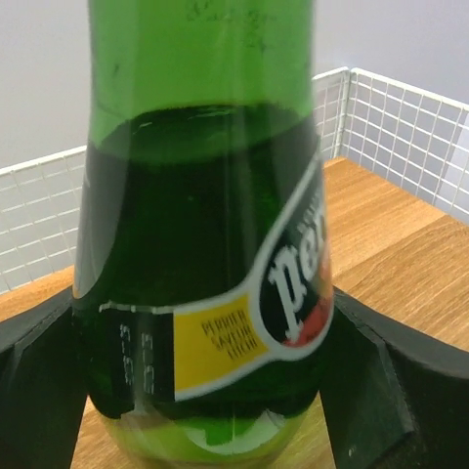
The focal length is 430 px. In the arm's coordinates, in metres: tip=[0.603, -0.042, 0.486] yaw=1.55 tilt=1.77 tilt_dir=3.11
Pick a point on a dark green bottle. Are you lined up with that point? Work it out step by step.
Dark green bottle: pixel (204, 285)
Spot straight below the gripper: (211, 386)
Offset right in the image ≈ 0.004 m
Offset up in the image ≈ -0.050 m (as if seen from straight overhead; perspective puts the point's pixel above the landing spot)
Image right, in the arm's axes = (cos(yaw), sin(yaw)) = (cos(1.55), sin(1.55)) = (0.021, 1.000)
Image up, in the arm's axes = (-sin(yaw), cos(yaw)) = (-1.000, 0.021)
Move = offset right * image right + offset up * image up = 0.004 * (0.021, 1.000) + (-0.050) * (-1.000, 0.021) = (0.050, 0.003) m
New position = tip + move = (0.603, -0.042) + (0.050, 0.003) = (0.653, -0.039) m
Distance to move = sqrt(0.050^2 + 0.003^2) = 0.050 m
Lined up (within 0.02 m)? 0.050 >= 0.02, so no
